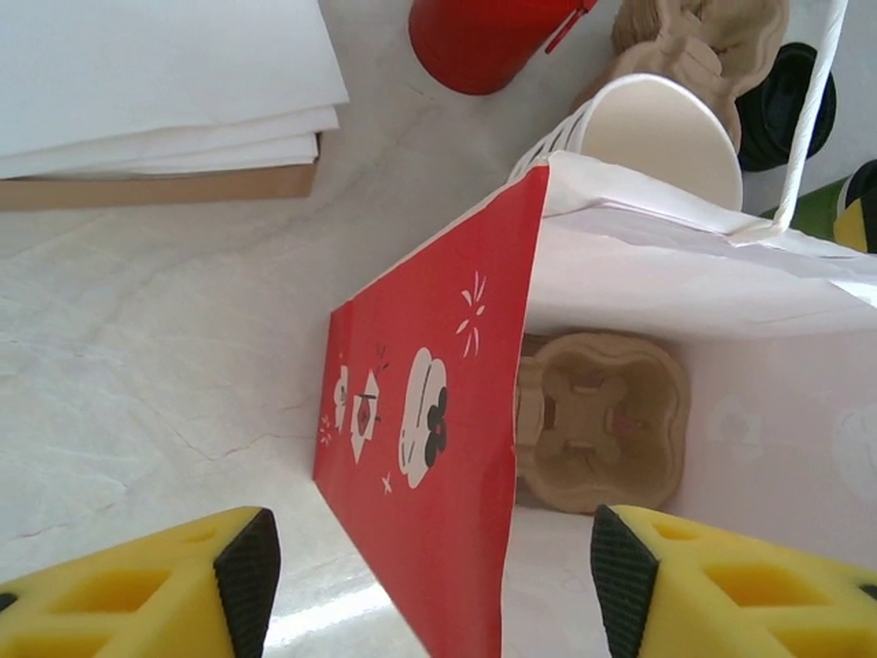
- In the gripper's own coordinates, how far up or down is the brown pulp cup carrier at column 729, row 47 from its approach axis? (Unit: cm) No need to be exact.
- Go 9 cm up.
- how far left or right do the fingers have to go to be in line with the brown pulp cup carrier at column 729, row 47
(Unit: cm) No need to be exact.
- Should be 22 cm to the right.
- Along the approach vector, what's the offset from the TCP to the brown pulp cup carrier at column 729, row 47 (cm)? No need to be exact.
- Still 38 cm.
